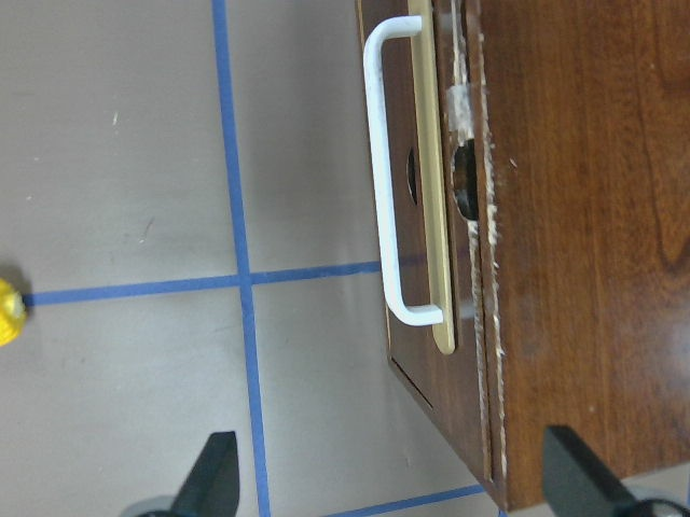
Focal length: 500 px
- EE-frame vertical error the white handle: 166 mm up
- fingertip approach offset of the white handle: 118 mm
- side offset from the gripper to the white handle: 15 mm to the right
